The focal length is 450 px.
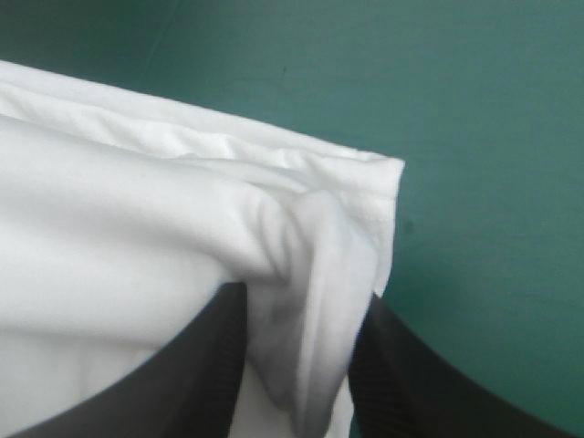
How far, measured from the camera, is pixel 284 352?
0.118 meters

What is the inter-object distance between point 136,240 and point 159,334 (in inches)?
1.09

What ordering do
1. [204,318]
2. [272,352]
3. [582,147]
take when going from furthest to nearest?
[582,147], [272,352], [204,318]

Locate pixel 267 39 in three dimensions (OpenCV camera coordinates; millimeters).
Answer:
(-8, -53, 151)

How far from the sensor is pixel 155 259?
12.7cm

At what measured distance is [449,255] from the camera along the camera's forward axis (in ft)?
0.497

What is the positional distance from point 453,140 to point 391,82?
28mm

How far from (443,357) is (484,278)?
3.0 cm

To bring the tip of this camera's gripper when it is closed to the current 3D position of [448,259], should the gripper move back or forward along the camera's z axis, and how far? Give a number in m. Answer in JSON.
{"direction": "forward", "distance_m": 0.029}

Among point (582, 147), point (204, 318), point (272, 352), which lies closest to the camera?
point (204, 318)

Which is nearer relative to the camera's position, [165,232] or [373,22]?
[165,232]

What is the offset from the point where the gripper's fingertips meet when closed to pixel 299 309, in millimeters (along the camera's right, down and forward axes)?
(1, -4, -9)

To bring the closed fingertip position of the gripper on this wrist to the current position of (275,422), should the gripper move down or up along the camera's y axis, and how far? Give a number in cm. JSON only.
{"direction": "down", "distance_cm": 3.1}

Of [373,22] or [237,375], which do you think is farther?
[373,22]

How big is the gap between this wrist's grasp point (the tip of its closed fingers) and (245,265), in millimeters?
19

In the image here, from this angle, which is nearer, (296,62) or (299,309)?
(299,309)

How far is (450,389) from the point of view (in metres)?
0.073

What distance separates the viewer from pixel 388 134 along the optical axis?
151mm

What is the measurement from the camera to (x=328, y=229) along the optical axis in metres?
0.109

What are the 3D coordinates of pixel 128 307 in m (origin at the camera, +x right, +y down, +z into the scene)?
(-0.046, 0.031, 0.127)

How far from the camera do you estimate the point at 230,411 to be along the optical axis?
103 mm

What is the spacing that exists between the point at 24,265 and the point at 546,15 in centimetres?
17.6

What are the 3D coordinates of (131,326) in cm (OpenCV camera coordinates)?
(-4.5, 3.6, 12.8)

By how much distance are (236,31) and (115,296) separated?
0.092 meters

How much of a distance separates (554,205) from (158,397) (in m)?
0.136

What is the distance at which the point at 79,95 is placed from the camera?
14.0 centimetres

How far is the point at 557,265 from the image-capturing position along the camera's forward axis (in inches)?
5.90
